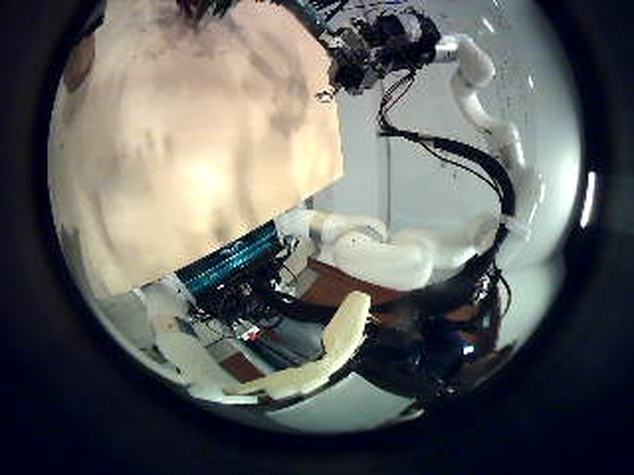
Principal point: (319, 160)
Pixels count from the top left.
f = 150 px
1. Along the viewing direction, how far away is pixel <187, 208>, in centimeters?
Approximately 22.0 centimeters
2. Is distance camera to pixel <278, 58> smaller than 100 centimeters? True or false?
True
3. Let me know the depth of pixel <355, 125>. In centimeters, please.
Approximately 113.9 centimeters
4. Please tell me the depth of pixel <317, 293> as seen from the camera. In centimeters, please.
Approximately 123.4 centimeters
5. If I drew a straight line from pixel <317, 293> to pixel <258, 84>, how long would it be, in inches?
Approximately 72.3 inches
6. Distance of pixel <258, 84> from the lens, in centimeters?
Approximately 35.9 centimeters
